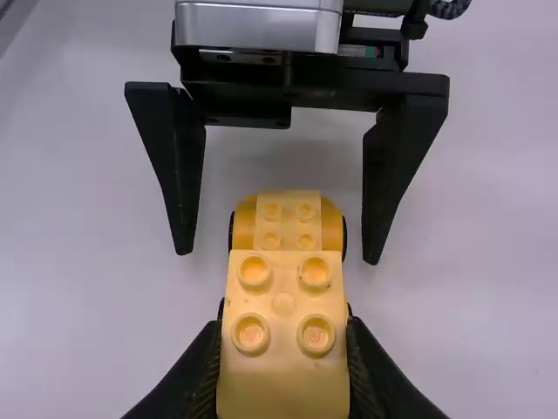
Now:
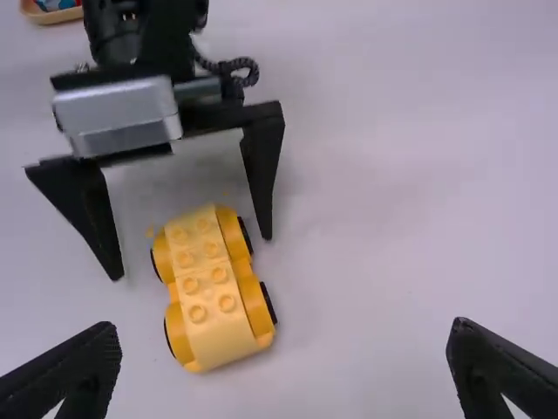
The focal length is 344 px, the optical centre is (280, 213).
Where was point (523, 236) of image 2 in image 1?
out of view
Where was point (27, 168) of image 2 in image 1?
[128, 83]
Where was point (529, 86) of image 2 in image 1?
out of view
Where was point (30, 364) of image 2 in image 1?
on the gripper
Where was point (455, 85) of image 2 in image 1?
out of view
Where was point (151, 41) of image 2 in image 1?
moved
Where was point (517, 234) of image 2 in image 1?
out of view
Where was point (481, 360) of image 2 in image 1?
on the gripper
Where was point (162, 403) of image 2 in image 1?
hidden
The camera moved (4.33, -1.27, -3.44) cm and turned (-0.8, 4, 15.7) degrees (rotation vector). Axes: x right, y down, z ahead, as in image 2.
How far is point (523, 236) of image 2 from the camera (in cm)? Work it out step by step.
Match in image 1: out of view, so can't triangulate
Depth ≈ 23.1 cm
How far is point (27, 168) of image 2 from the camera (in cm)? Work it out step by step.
Match in image 1: (128, 83)
Lens distortion: small
Without the rotation = (128, 83) rotated by (0.8, -4, -15.7) degrees = (66, 124)
Shift in y = 124 - 168 = -44 px
Pixels from centre = 124 - 213 = -89 px
Depth = (focal length * move down - pixels from centre * move ahead) / shift = (344 * (-1.27) - (-89) * (-3.44)) / (-44) = (-436.88 - 306.16) / (-44) = -743.04 / (-44) = 16.9 cm
